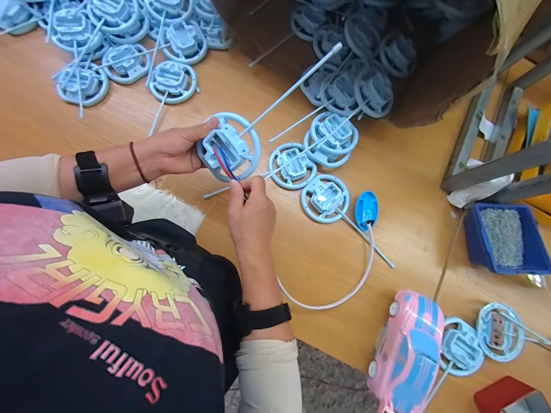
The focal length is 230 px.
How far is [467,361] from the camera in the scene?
1.396ft

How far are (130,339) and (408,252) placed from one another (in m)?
0.515

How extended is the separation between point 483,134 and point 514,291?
35.8 centimetres

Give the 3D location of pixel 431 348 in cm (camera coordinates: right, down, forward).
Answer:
(25.5, 23.3, 37.9)

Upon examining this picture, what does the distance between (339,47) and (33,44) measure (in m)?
0.778

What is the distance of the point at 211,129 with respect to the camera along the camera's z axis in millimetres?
347

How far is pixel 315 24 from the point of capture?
0.580 m

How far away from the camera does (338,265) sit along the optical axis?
483mm

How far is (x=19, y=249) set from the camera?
5.54 inches

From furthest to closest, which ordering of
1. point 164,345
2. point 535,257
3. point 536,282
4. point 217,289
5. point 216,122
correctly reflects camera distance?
point 536,282
point 535,257
point 216,122
point 217,289
point 164,345

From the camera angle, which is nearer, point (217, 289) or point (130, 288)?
point (130, 288)

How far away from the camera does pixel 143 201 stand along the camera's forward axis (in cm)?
49.0

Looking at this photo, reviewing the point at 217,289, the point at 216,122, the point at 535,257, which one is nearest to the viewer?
the point at 217,289

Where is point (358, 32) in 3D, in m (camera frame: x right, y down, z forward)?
(0.189, -0.400, 0.530)

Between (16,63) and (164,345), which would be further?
(16,63)

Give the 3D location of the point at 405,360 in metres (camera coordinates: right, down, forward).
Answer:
(0.209, 0.248, 0.371)

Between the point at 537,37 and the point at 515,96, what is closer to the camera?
the point at 537,37

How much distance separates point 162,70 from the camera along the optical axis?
54.1 centimetres

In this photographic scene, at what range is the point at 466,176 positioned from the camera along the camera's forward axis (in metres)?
0.468

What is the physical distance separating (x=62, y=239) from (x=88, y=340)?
73mm

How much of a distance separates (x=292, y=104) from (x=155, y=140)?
33.5cm

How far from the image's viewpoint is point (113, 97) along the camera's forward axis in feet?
1.810

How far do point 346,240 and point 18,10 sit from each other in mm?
967
